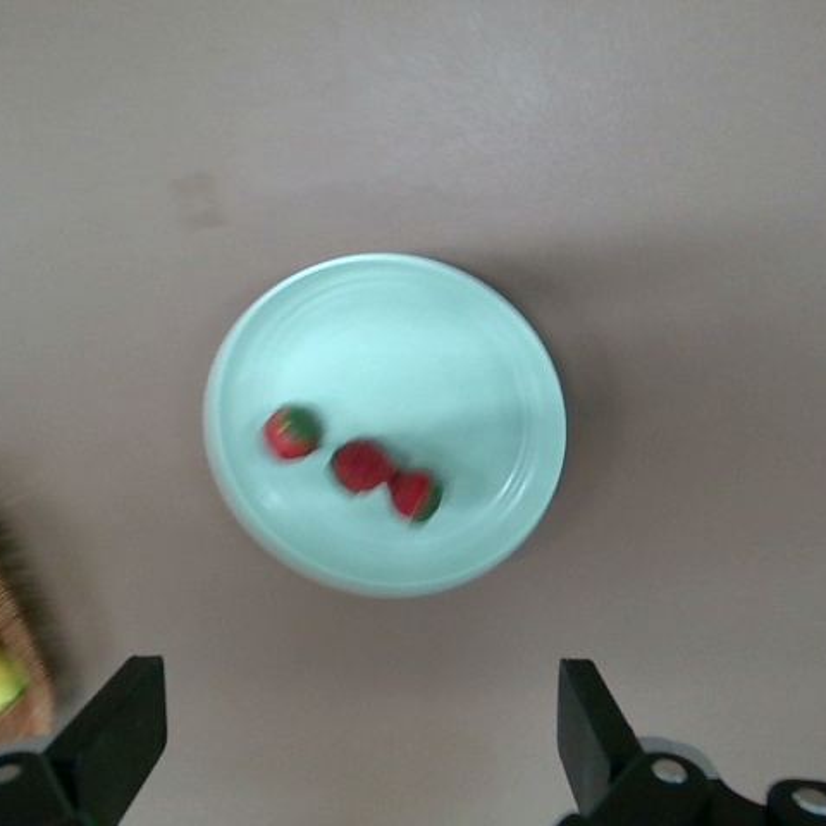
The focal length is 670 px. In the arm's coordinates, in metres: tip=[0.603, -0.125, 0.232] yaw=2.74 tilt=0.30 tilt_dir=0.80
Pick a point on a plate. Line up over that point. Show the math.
Plate: pixel (410, 357)
Where the gripper would land: (432, 381)
Offset right in the picture ≈ -0.013 m
Offset up in the picture ≈ 0.014 m
Picture right, in the arm's axes = (cos(yaw), sin(yaw)) = (cos(2.74), sin(2.74)) = (-0.920, 0.391)
Picture up, in the arm's axes = (-sin(yaw), cos(yaw)) = (-0.391, -0.920)
Move = offset right × picture right + offset up × picture up = -0.013 × (-0.920, 0.391) + 0.014 × (-0.391, -0.920) = (0.006, -0.018) m
New position = tip + move = (0.603, -0.125) + (0.006, -0.018) = (0.609, -0.143) m
Distance to move = √(0.006² + (-0.018)²) = 0.019 m
Lined up before the move (within 0.02 m)? 0.019 < 0.02, so yes
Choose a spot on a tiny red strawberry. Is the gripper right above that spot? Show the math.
Tiny red strawberry: pixel (291, 431)
Where the gripper would land: (432, 381)
Offset right in the picture ≈ -0.079 m
Offset up in the picture ≈ -0.025 m
Picture right, in the arm's axes = (cos(yaw), sin(yaw)) = (cos(2.74), sin(2.74)) = (-0.920, 0.391)
Picture up, in the arm's axes = (-sin(yaw), cos(yaw)) = (-0.391, -0.920)
Move = offset right × picture right + offset up × picture up = -0.079 × (-0.920, 0.391) + (-0.025) × (-0.391, -0.920) = (0.082, -0.008) m
New position = tip + move = (0.603, -0.125) + (0.082, -0.008) = (0.685, -0.133) m
Distance to move = √(0.082² + (-0.008)²) = 0.082 m
Lined up (within 0.02 m)? 0.082 ≥ 0.02, so no
